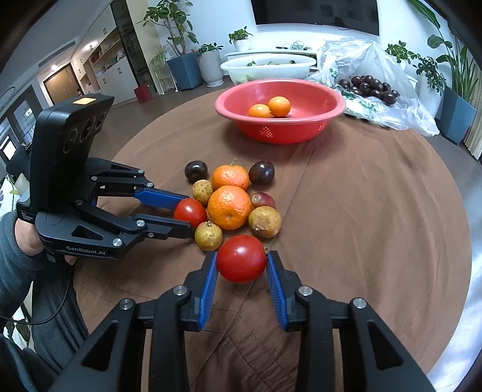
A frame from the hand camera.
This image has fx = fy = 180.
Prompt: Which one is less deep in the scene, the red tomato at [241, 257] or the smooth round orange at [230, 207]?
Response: the red tomato

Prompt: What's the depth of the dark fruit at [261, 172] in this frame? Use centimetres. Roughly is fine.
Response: approximately 19 centimetres

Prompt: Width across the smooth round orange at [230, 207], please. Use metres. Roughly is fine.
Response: approximately 0.04 metres

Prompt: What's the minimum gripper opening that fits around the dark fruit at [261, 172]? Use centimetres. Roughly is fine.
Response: approximately 3 centimetres

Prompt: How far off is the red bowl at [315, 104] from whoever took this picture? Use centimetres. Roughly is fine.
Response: approximately 26 centimetres

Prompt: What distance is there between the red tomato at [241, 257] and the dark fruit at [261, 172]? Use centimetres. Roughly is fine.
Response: approximately 11 centimetres

